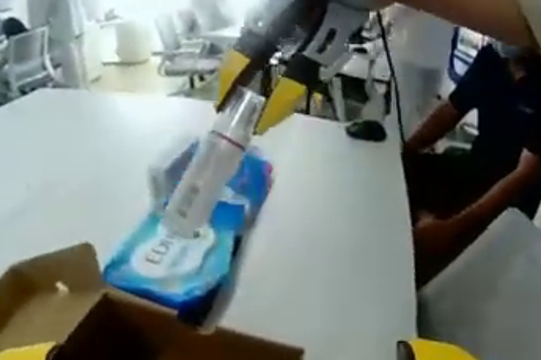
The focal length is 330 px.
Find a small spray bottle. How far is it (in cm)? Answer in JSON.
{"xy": [216, 159], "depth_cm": 23.8}
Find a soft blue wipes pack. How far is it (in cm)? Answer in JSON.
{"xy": [178, 272], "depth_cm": 32.1}
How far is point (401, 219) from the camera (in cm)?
45.4
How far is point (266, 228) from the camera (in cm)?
43.5
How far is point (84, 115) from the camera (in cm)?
78.1
